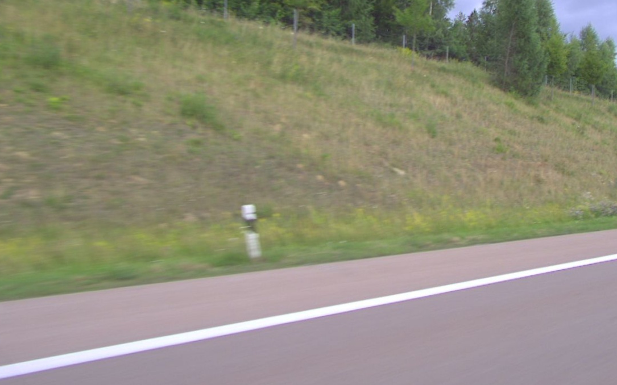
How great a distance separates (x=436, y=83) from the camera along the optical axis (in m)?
35.1

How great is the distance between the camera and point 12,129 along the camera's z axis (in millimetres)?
14690

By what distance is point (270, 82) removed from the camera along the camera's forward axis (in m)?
24.2

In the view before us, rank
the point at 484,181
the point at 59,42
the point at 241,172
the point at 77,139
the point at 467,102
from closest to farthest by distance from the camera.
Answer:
the point at 77,139 → the point at 241,172 → the point at 59,42 → the point at 484,181 → the point at 467,102

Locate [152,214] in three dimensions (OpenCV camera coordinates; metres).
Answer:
(-3.52, 0.48, 13.10)

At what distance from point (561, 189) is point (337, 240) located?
614 inches

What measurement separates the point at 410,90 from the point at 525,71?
15578 millimetres

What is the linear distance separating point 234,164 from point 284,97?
7.76 meters

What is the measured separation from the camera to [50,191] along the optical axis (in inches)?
506

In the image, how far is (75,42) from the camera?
20.6 metres

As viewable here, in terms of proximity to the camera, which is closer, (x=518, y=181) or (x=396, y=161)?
(x=396, y=161)

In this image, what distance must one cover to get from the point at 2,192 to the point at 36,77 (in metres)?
6.32

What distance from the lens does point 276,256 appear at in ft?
33.1

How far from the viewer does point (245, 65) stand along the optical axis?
24.9m

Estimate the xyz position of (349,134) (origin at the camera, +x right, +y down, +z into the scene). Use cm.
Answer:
(164, -219, 2210)

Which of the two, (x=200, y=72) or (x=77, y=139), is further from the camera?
(x=200, y=72)

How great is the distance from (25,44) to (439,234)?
15.1 m

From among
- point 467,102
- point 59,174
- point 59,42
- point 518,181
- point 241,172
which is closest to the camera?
point 59,174

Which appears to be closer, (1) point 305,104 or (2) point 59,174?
(2) point 59,174

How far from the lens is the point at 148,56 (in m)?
22.3

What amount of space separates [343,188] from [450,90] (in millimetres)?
20131

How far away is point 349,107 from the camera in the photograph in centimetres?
2536

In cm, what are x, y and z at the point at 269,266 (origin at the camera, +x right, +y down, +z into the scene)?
(-63, 118, 946)
